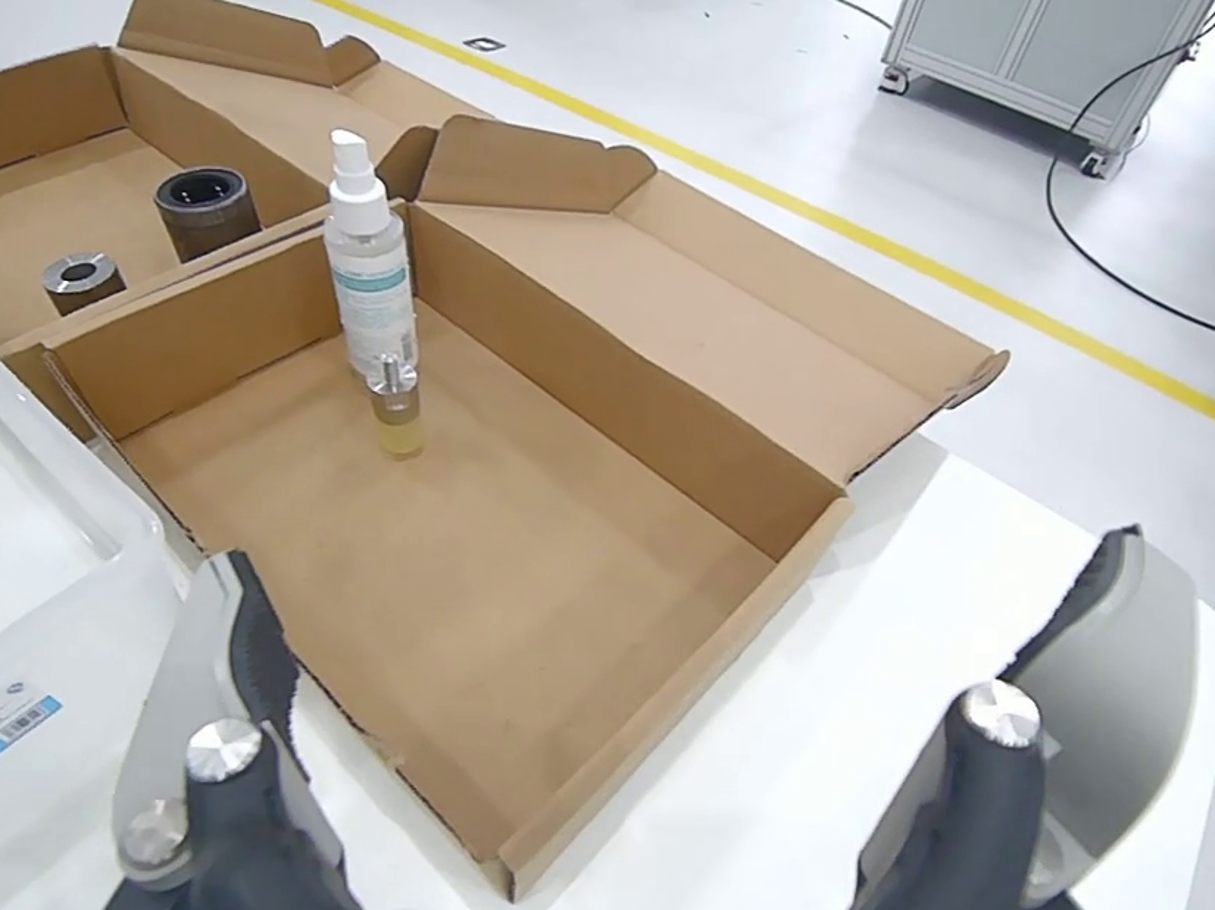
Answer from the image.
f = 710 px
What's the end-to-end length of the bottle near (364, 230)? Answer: It's 6 inches long.
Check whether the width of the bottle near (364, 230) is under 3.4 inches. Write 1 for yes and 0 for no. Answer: 1
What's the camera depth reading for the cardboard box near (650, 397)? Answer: It's roughly 15 inches from the lens.
